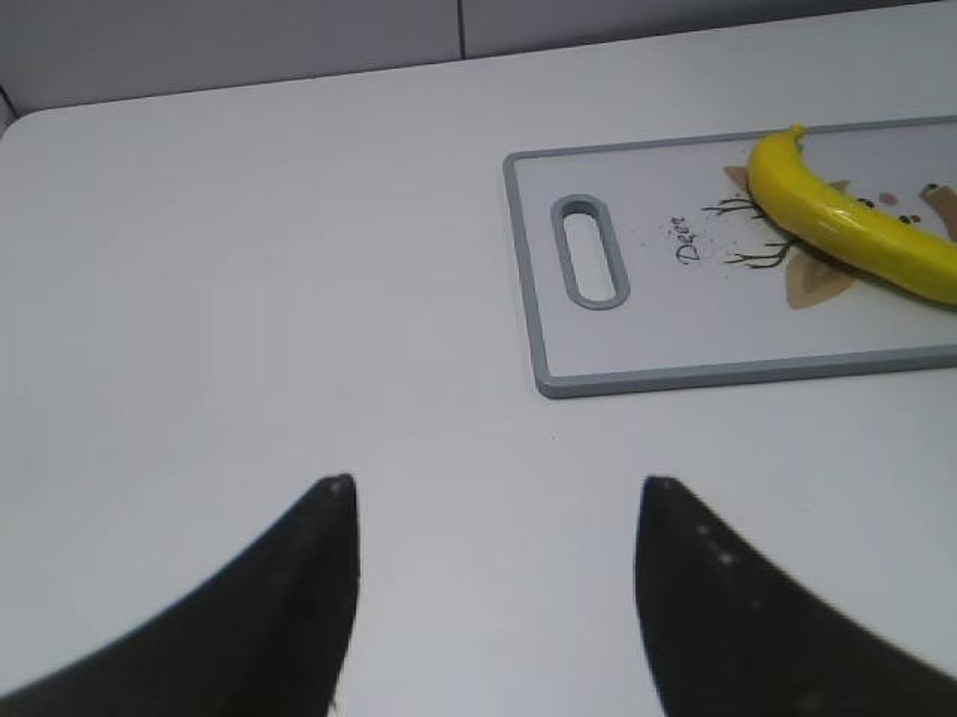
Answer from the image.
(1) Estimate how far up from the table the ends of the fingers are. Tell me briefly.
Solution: The fingertips are 233mm off the table.
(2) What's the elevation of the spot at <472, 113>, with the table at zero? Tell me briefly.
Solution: Measured up from the table, the spot at <472, 113> is at 0mm.
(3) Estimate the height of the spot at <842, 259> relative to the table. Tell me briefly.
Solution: Measured up from the table, the spot at <842, 259> is at 17mm.
